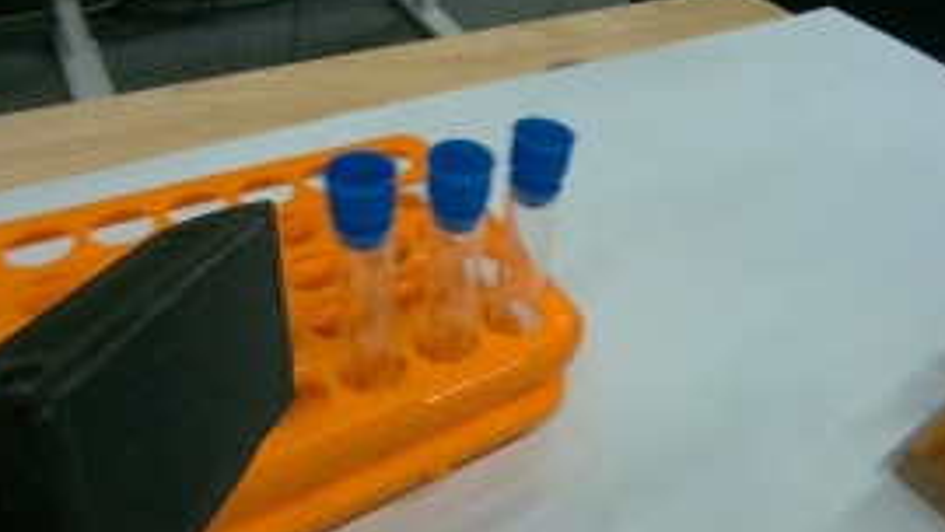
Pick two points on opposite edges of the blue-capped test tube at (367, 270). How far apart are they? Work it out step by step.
True size ≈ 1.3 cm
Opposite edges: (337, 272), (393, 270)
Apparent size = √((393 − 337)² + (272 − 270)²) = 56 px
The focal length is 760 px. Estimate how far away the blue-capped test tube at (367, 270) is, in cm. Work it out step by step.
Distance from the camera = focal length × true size / apparent size = 760 × 1.3 / 56 = 17.6 cm
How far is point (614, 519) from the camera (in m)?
0.237
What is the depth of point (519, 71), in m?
0.503
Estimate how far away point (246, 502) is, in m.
0.188
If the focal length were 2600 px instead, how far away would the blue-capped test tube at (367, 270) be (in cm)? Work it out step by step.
Distance from the camera = focal length × true size / apparent size = 2600 × 1.3 / 56 = 60.4 cm
